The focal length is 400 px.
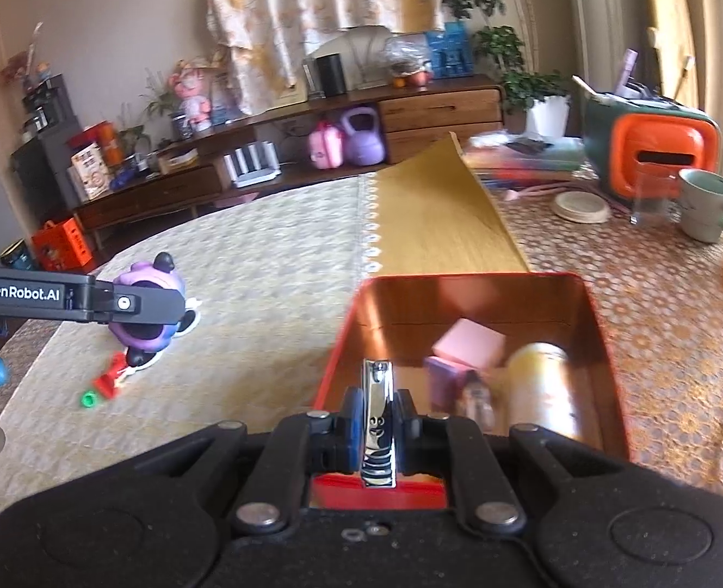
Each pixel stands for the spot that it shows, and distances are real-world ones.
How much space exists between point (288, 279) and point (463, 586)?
0.47 metres

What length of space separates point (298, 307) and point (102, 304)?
0.937 ft

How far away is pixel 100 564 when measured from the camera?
0.04 m

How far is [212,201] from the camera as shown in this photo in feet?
6.46

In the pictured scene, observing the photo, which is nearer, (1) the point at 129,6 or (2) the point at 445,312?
(2) the point at 445,312

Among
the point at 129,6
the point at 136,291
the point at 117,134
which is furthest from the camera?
the point at 117,134

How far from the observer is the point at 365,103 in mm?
1653

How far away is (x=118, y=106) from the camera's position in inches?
78.85

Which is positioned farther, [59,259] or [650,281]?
[59,259]

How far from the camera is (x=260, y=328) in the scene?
0.42 metres

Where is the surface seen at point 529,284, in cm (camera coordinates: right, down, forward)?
(13.3, -0.8, 30.2)

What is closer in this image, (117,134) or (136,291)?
(136,291)

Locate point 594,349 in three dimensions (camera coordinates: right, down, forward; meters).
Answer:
(0.163, 0.038, 0.250)

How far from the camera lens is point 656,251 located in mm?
389

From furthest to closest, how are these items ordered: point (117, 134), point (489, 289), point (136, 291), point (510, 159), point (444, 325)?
1. point (117, 134)
2. point (510, 159)
3. point (444, 325)
4. point (489, 289)
5. point (136, 291)

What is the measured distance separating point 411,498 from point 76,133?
115.54 inches

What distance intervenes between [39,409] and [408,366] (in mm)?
467

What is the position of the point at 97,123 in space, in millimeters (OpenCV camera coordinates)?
(-1744, -1117, 2076)

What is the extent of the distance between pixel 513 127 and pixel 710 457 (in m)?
1.65

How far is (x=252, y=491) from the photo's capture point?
0.06 m

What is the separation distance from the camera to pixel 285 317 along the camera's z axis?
0.43 metres

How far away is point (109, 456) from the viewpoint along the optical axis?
1.010 feet

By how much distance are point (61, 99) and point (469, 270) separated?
2921 mm
